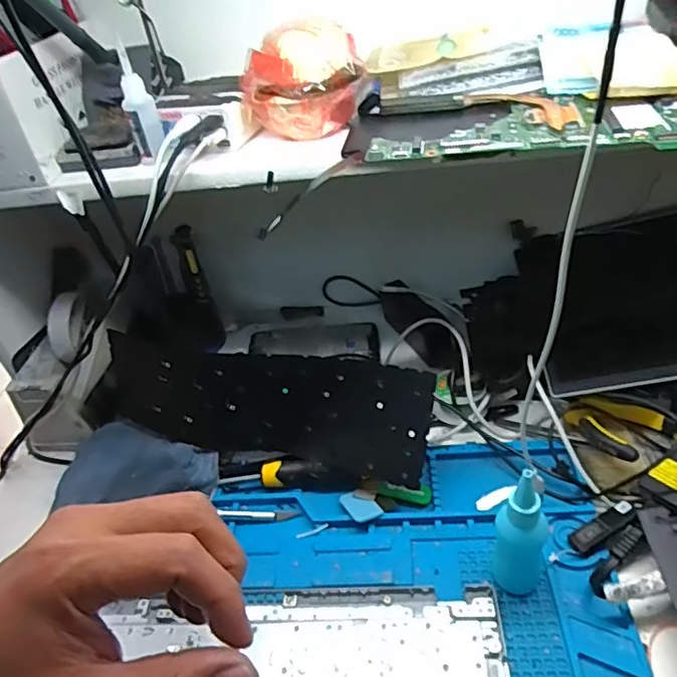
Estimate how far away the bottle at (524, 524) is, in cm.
40.3
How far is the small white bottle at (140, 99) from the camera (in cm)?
45.1
